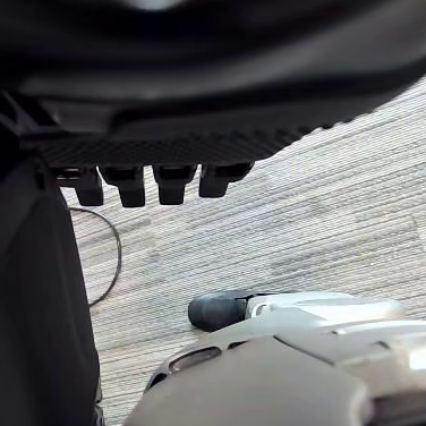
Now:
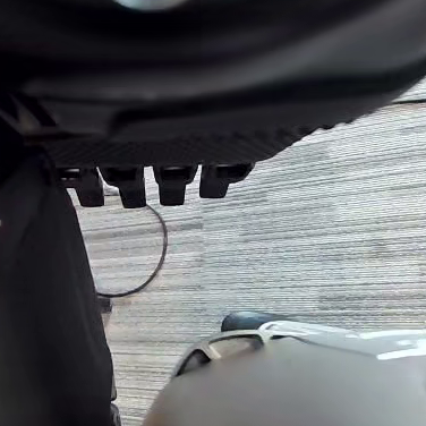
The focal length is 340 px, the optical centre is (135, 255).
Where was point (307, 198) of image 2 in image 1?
hidden
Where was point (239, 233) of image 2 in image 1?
[186, 221]
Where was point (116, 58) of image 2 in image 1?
on the gripper
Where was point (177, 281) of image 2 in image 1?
[138, 280]
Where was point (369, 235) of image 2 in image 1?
[303, 195]
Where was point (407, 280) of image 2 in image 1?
[346, 230]
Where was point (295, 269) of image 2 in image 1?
[243, 242]
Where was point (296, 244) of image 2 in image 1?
[239, 219]
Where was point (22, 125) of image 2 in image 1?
on the gripper
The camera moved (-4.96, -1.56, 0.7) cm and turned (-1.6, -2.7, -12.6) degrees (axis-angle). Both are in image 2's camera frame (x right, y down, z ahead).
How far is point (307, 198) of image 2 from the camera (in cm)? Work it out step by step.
Match in image 1: hidden, so can't triangulate
Estimated depth ≈ 56.0 cm
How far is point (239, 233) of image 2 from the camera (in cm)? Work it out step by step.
Match in image 1: (186, 221)
Lens distortion: small
With the camera's turn undone = (186, 221) rotated by (1.6, 2.7, 12.6) degrees = (210, 225)
Parallax in x = 210 - 239 = -29 px
Pixels from centre = 210 - 135 = 75 px
Depth = (focal length * move right - pixels from centre * move ahead) / parallax = (340 * (-4.96) - 75 * 0.7) / (-29) = (-1686.4 - 52.5) / (-29) = -1738.9 / (-29) = 60.0 cm
